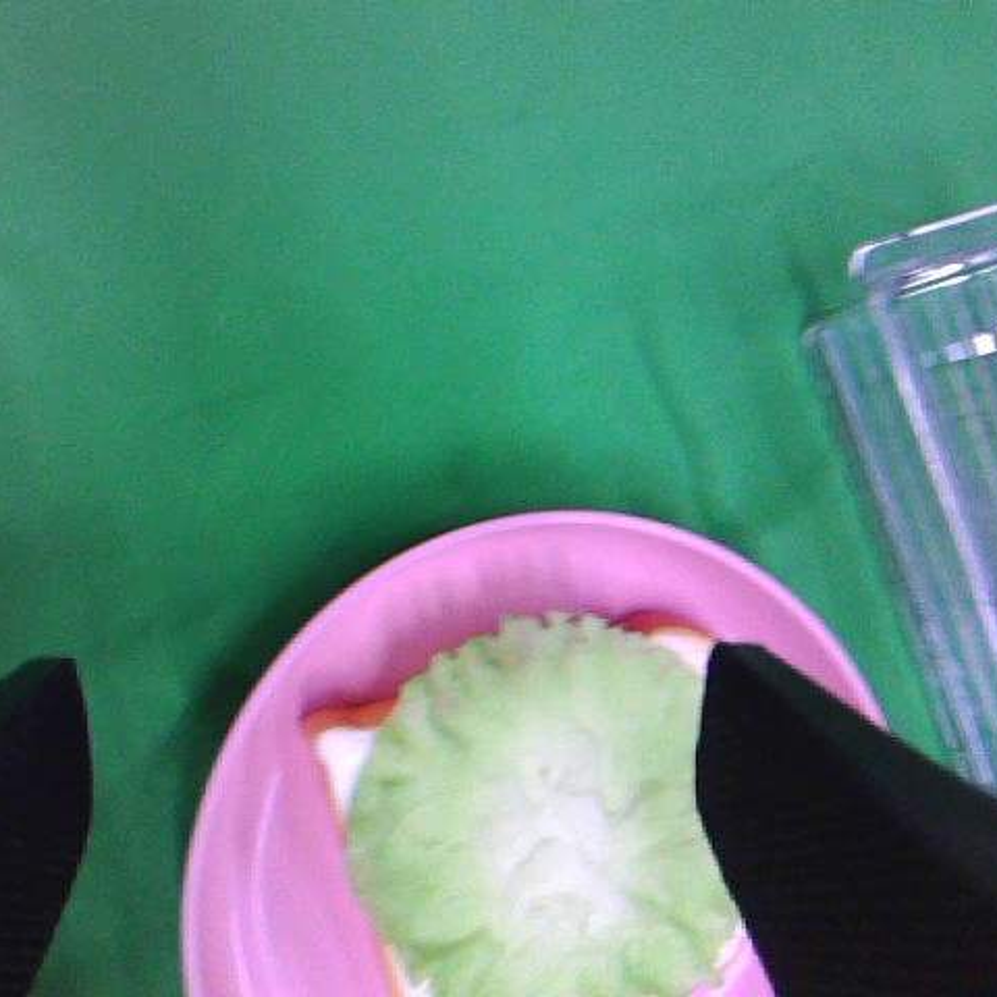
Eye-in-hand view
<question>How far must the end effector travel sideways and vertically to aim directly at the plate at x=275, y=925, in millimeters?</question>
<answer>Needs 28 millimeters left and 143 millimeters down to point at the plate.</answer>
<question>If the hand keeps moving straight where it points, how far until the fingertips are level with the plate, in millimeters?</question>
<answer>111 millimeters along the approach axis.</answer>
